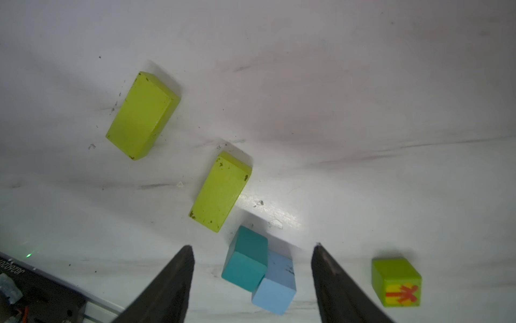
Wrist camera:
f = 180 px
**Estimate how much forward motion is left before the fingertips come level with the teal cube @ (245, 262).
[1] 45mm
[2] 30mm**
2

